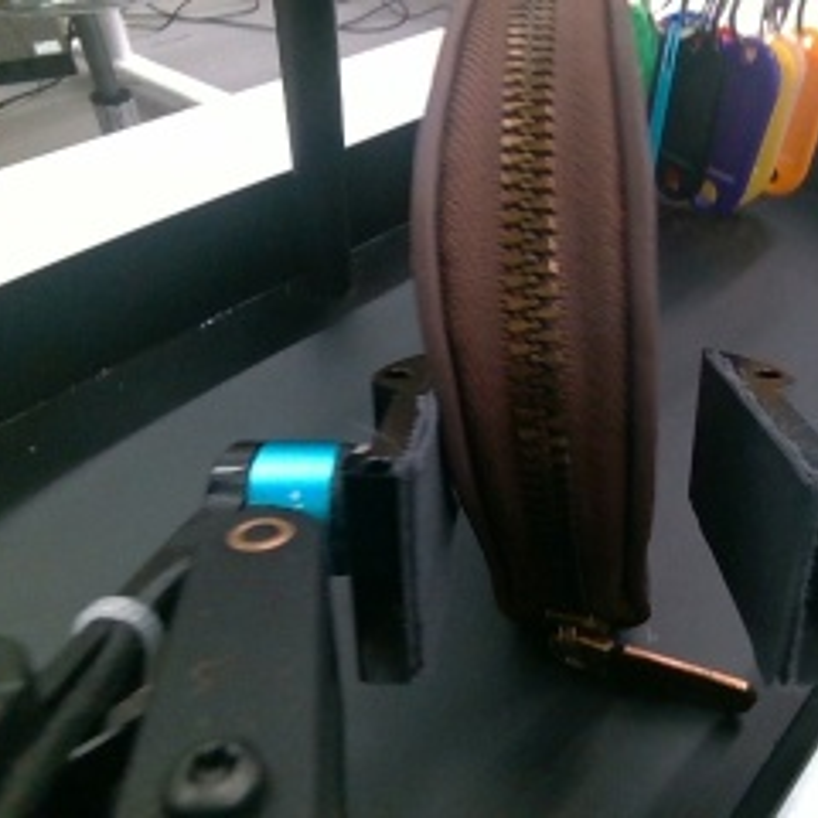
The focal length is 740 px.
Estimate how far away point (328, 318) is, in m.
0.18
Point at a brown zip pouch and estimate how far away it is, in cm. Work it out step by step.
Pixel: (540, 308)
Endpoints: (424, 322), (656, 322)
Span in pixels = 656 − 424 = 232 px
Actual span ≈ 2.6 cm
Depth = focal length × actual span ÷ span in pixels = 740 × 2.6 ÷ 232 = 8.3 cm
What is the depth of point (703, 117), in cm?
19.1
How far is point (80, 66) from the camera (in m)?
1.62
